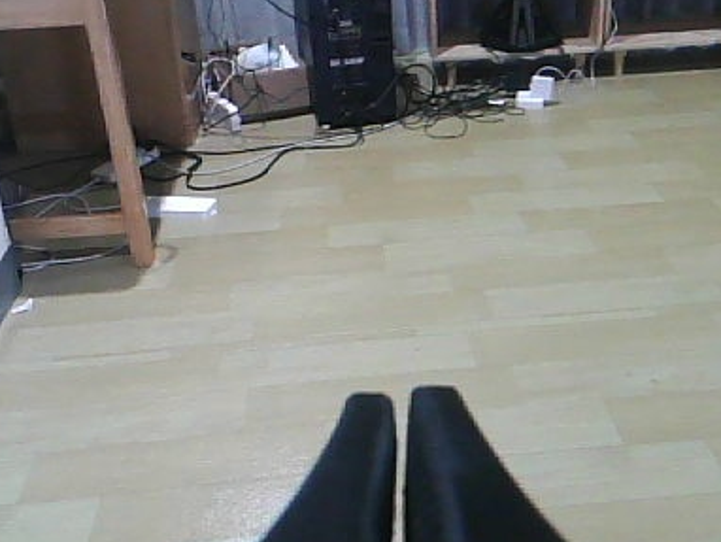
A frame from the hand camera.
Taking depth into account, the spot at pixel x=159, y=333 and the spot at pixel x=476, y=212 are 0.836 metres apart.
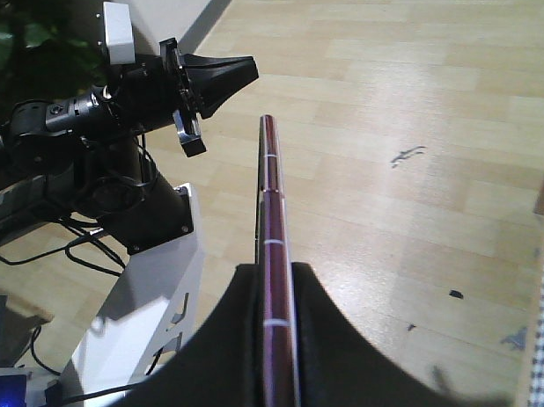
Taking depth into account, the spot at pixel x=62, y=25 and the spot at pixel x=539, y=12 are 1.771 metres apart.
